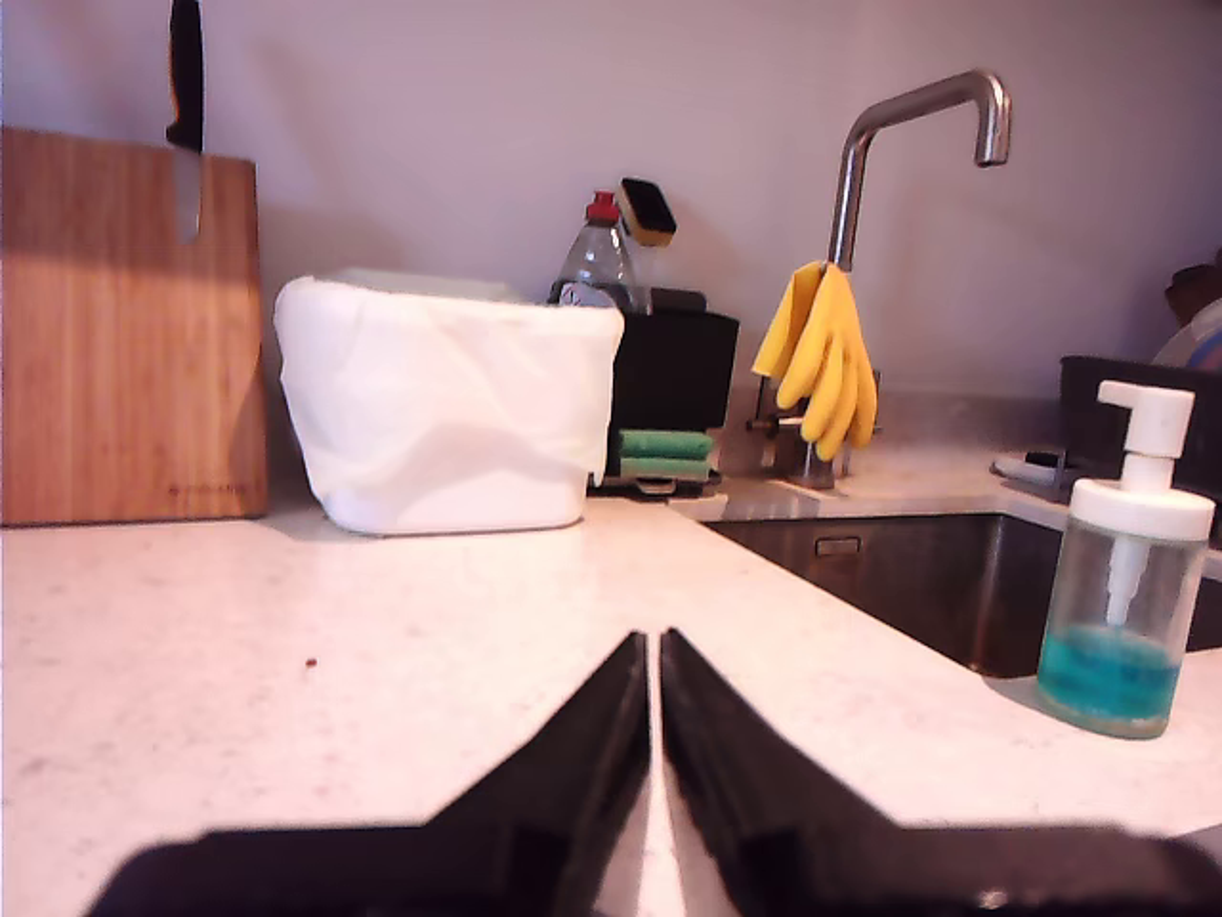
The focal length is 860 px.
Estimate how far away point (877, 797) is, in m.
0.342
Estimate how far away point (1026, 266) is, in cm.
121.7
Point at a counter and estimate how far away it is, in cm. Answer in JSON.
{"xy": [289, 652], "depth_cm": 42.9}
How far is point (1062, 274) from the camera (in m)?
1.252
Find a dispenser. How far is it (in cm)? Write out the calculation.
Position in the image: (1127, 562)
Edges: (1097, 732), (1165, 387)
Size in pixels = √((1165 - 1097)² + (732 - 387)²) = 352 px
Real size ≈ 16.6 cm
Distance from the camera = focal length × real size / size in pixels = 860 × 16.6 / 352 = 40.6 cm
